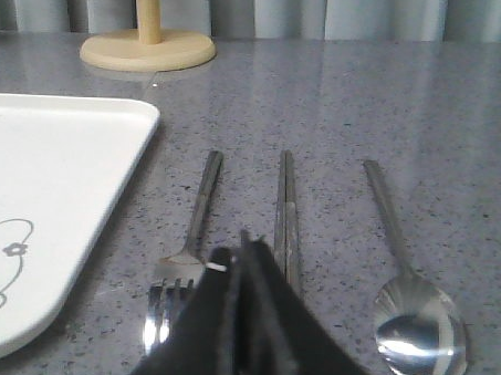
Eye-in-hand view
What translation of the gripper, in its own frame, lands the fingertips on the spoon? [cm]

Right 7.4 centimeters / down 8.4 centimeters / forward 8.6 centimeters

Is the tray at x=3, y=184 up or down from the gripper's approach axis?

Down

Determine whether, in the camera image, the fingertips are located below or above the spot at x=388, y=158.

Below

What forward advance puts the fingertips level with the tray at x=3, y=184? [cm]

20.6 centimeters

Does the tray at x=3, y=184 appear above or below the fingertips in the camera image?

Above

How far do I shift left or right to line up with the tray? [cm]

Left 14.5 centimeters

